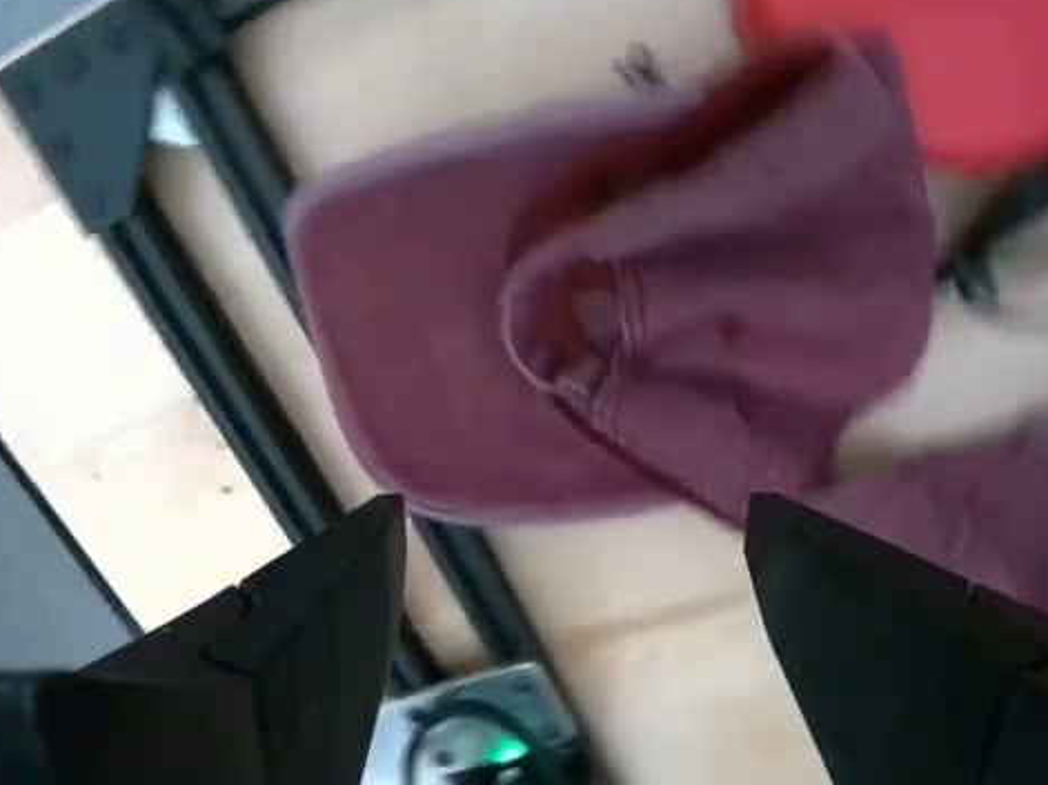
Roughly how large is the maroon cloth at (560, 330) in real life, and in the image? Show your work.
Physical size ≈ 21.2 cm
Endpoints: (331, 391), (933, 232)
Size in pixels = sqrt((933 - 331)^2 + (391 - 232)^2) = 623 px
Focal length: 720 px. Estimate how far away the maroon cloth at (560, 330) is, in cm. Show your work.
Depth = focal length * physical size / size in pixels = 720 * 21.2 / 623 = 24.5 cm
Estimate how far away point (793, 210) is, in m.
0.221
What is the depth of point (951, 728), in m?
0.064
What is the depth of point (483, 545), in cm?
32.8
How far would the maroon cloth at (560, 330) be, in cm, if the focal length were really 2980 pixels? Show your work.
Depth = focal length * physical size / size in pixels = 2980 * 21.2 / 623 = 101.4 cm
